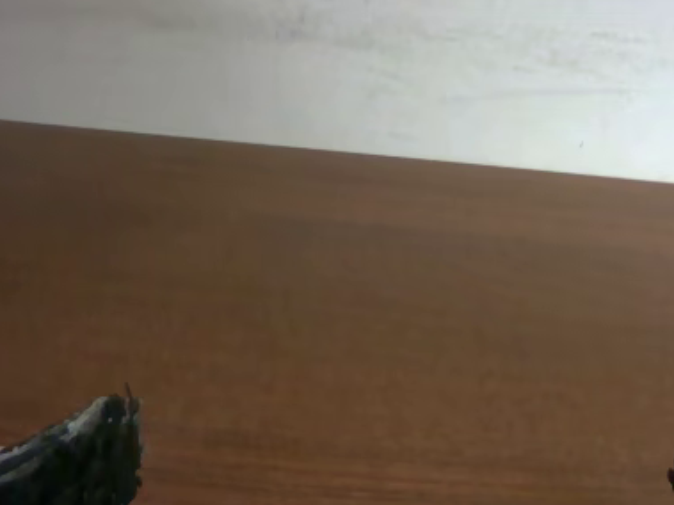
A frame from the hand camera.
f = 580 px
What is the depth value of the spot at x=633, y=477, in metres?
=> 0.279 m
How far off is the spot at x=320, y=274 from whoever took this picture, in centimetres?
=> 43.4 cm
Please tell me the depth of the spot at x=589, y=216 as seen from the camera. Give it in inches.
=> 20.2 in
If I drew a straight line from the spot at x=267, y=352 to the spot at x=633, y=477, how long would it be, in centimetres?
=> 21.7 cm
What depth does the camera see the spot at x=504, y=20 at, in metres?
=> 0.523 m
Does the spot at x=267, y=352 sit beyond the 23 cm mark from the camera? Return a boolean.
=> True
